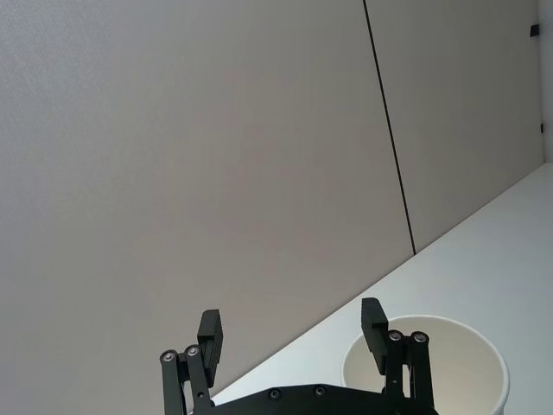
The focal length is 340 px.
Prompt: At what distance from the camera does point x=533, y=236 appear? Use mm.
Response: ~484 millimeters.

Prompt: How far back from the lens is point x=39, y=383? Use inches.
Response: ~11.3 inches.

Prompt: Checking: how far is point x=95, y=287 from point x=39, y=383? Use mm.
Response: ~89 millimeters.

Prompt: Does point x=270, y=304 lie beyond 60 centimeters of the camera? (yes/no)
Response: No.

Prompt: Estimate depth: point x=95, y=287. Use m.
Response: ~0.300 meters.

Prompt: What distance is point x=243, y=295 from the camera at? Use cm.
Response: ~37.6 centimeters.

